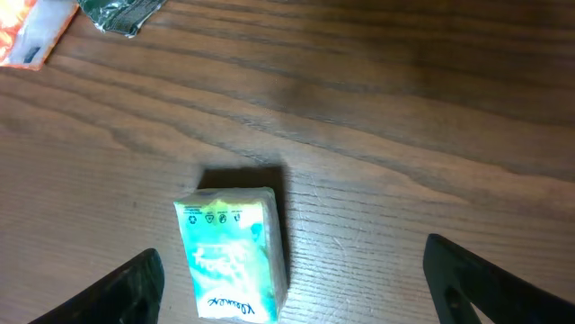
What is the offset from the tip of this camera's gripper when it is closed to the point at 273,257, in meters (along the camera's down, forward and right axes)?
(0.017, 0.060, -0.006)

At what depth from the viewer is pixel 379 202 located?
0.162 metres

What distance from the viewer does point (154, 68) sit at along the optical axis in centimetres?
16.6

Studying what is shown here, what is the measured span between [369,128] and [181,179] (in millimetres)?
115

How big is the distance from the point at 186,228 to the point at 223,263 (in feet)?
0.088

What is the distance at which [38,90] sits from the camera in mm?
182

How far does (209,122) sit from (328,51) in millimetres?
76

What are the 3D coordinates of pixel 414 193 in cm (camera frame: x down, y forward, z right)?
(1.8, 15.7, 7.0)

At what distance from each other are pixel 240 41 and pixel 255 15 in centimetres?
1.5

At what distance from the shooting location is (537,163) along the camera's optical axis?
14.3 cm

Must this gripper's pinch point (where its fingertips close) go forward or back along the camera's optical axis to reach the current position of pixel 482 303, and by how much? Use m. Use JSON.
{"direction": "back", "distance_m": 0.027}

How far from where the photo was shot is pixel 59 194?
0.199m

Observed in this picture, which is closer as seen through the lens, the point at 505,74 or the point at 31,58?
the point at 505,74

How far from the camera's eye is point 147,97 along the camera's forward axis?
17.0 cm

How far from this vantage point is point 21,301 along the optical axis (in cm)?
23.1

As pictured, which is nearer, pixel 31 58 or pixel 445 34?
pixel 445 34

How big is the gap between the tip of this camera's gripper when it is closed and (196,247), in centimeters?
7.6

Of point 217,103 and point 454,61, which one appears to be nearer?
point 454,61

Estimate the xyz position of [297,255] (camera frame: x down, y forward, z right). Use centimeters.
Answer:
(5.8, 17.9, 0.8)

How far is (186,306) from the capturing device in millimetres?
203

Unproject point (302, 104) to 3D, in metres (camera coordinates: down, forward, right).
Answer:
(-0.030, 0.156, 0.009)

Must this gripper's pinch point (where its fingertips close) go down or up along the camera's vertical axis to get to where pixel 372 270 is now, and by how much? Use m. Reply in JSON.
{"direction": "down", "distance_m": 0.030}

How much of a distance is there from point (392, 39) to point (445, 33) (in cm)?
2.4

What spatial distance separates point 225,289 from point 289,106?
0.105 metres

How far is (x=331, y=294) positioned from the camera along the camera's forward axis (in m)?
0.181
